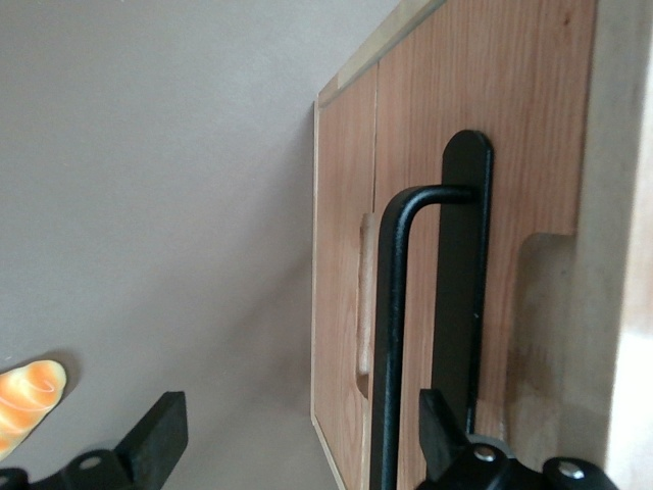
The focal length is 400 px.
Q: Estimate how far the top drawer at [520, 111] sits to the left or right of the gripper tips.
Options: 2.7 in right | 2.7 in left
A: 2.7 in right
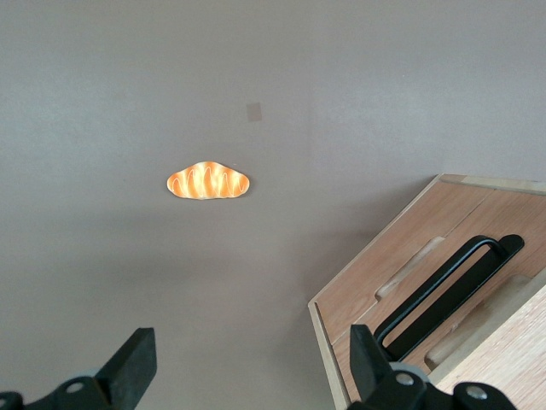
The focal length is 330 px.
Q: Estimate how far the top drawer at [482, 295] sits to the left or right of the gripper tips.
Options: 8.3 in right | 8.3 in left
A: 8.3 in right
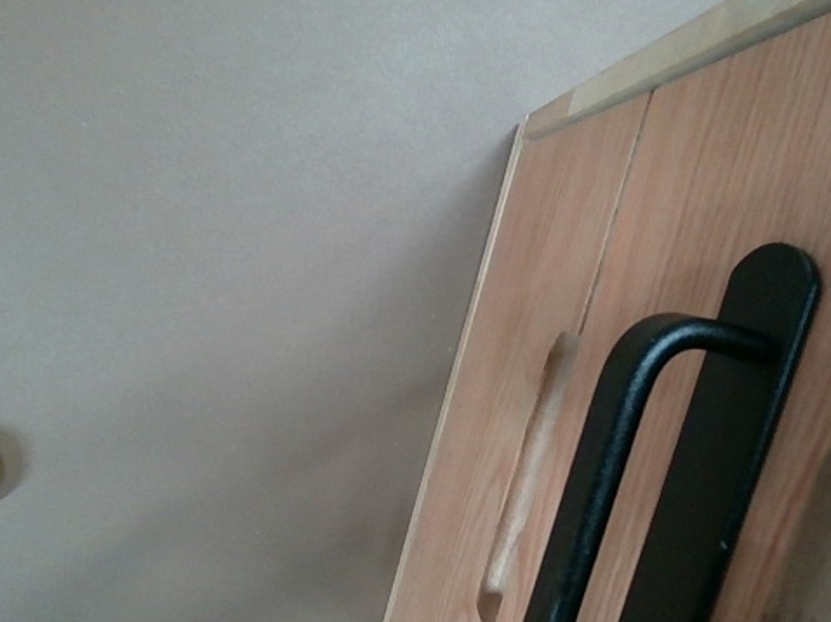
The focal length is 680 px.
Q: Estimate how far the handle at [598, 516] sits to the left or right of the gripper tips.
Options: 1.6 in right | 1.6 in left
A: 1.6 in right
